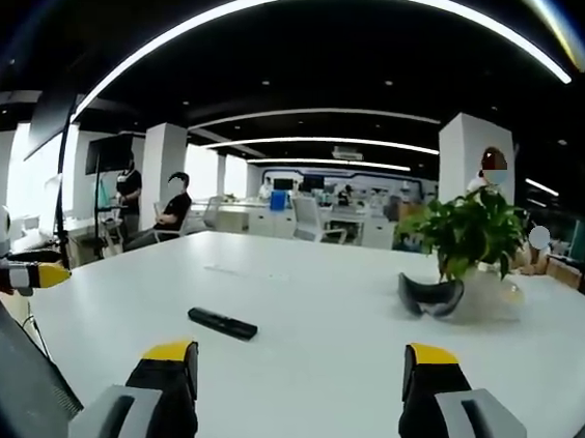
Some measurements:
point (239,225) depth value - 3174 millimeters
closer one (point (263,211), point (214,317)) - Point (214,317)
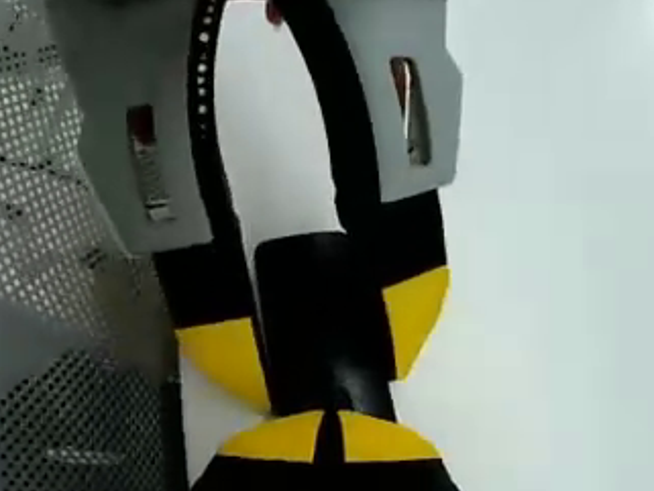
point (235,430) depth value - 141 millimeters
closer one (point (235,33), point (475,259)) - Point (475,259)
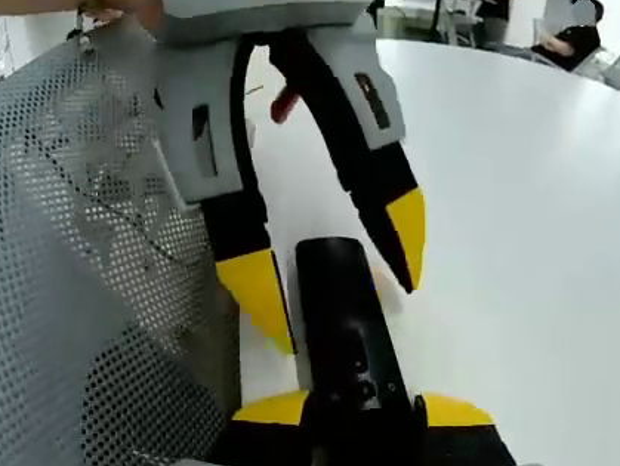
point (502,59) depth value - 562 millimeters
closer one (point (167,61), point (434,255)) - Point (167,61)
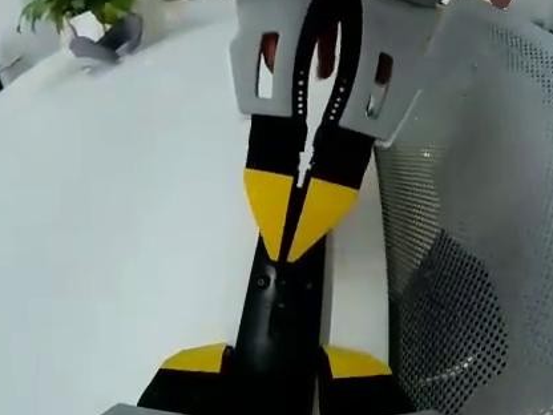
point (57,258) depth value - 161 millimeters
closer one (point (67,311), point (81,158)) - Point (67,311)
